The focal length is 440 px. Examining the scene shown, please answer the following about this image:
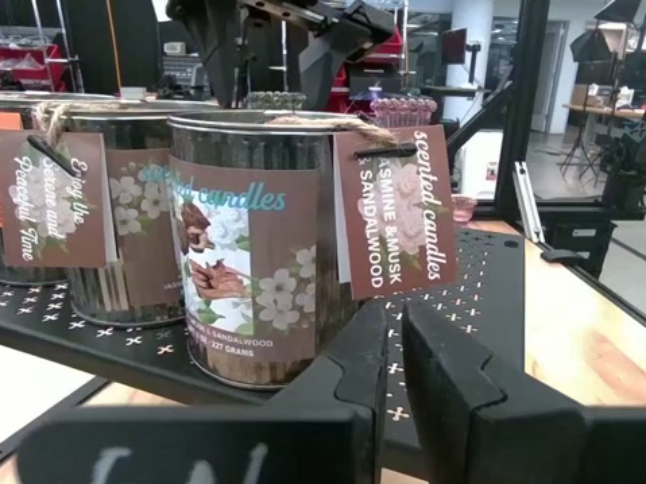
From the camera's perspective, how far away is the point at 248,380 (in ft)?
0.507

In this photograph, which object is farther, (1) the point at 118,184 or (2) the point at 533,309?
(2) the point at 533,309

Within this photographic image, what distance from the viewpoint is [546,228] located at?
0.790 m

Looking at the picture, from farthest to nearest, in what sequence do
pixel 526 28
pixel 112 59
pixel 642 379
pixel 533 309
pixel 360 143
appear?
pixel 112 59, pixel 526 28, pixel 533 309, pixel 642 379, pixel 360 143

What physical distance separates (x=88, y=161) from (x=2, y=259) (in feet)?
0.352

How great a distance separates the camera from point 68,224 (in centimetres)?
17.2

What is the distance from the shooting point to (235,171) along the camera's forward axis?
5.19 inches

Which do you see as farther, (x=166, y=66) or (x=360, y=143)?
(x=166, y=66)

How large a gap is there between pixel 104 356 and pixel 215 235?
8.0 cm

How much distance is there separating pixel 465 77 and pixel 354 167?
4785mm

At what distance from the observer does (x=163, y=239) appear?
0.194 meters

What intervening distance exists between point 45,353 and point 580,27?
18.979 feet

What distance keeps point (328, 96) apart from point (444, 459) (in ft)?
0.934

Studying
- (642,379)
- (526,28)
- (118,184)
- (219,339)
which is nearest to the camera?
(219,339)

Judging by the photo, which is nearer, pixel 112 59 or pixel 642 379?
pixel 642 379

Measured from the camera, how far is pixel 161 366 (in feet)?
0.564

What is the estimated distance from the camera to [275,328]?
0.480ft

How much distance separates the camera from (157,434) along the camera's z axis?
1.37 inches

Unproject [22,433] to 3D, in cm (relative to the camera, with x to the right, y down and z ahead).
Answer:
(-21.8, 14.0, 33.2)

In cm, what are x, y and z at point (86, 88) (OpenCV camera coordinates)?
(-217.8, -142.6, 421.9)

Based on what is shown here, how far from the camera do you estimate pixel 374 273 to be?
132mm

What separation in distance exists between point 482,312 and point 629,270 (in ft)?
9.594

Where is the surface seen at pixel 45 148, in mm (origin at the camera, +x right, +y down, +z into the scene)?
(-100, -34, 165)
